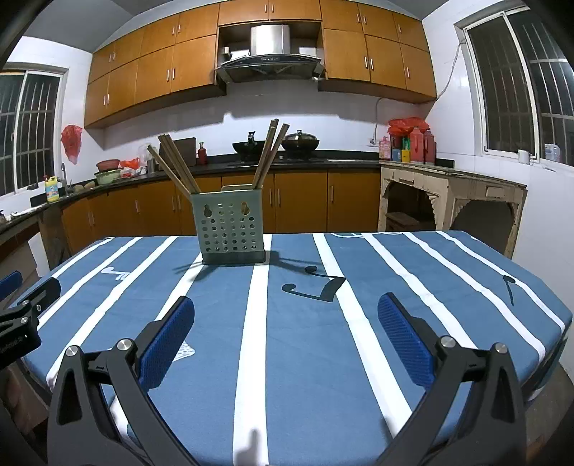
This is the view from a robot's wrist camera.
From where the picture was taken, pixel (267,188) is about 1.52m away.
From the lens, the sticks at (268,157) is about 0.35m away.
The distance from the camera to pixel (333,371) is 0.19m.
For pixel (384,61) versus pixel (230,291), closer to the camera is pixel (230,291).
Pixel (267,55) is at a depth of 1.27m.
